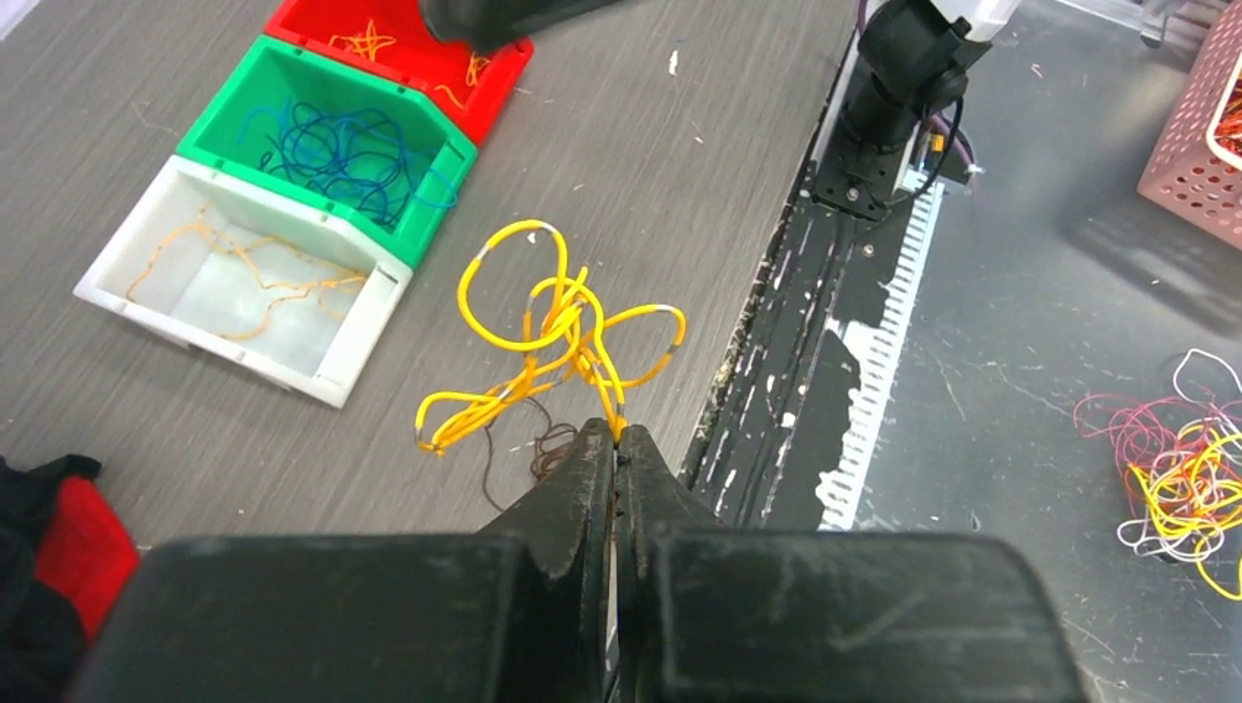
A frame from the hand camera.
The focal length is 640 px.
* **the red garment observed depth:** 43 centimetres
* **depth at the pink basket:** 56 centimetres
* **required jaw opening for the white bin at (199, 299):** 12 centimetres
